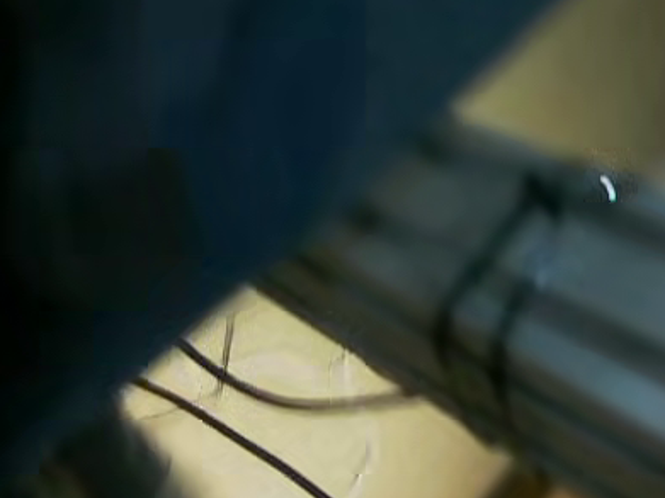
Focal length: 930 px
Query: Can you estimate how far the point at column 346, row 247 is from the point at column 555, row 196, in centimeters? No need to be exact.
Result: 6 cm.
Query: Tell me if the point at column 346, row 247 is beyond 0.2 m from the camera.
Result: Yes.
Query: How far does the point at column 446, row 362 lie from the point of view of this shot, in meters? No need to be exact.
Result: 0.24 m.
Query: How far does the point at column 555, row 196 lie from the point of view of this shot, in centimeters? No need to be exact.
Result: 24 cm.
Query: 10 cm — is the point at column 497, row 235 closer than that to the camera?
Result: No.
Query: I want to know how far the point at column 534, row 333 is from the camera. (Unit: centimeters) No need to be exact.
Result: 22 cm.
